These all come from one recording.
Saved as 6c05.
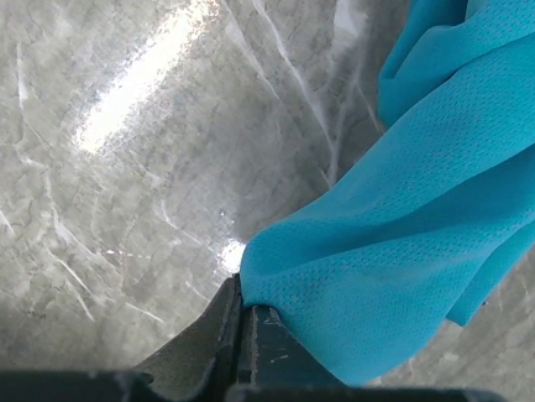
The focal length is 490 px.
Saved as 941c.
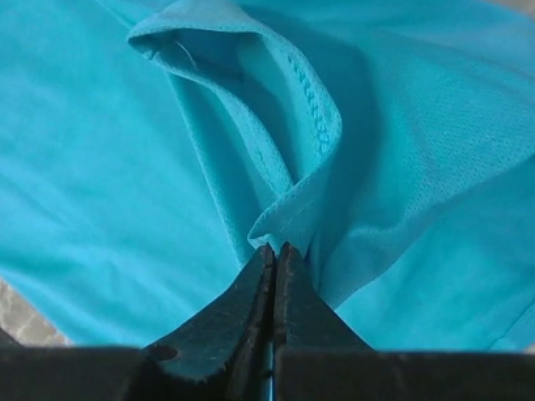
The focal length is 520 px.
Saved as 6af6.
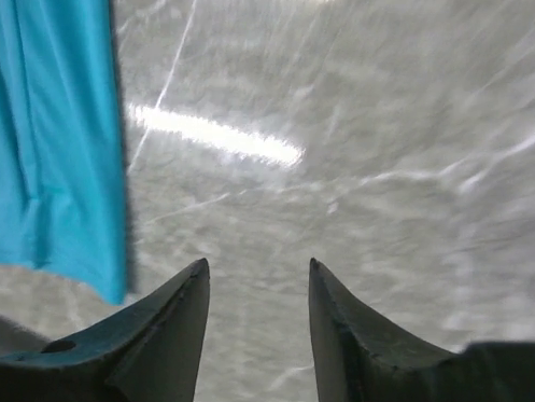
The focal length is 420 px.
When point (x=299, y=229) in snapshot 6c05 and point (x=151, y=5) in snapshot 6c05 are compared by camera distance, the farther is point (x=151, y=5) in snapshot 6c05.
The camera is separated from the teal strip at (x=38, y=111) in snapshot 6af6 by 0.371 metres.
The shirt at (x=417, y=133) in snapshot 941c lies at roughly 0.184 metres from the camera.
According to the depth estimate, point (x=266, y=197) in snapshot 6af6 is 0.324 metres from the camera.
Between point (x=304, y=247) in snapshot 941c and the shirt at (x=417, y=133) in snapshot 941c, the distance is 0.063 metres.
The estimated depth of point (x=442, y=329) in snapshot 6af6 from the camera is 0.307 metres.
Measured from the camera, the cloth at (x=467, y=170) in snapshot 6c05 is 0.129 metres away.
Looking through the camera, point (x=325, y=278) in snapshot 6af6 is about 0.122 metres away.
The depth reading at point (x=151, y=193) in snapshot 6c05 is 0.213 metres.
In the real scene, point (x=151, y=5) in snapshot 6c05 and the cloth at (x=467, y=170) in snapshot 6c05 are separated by 0.132 metres, point to point.
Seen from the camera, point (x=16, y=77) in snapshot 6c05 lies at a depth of 0.196 metres.
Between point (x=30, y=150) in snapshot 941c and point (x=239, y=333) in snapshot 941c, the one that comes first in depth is point (x=239, y=333) in snapshot 941c.
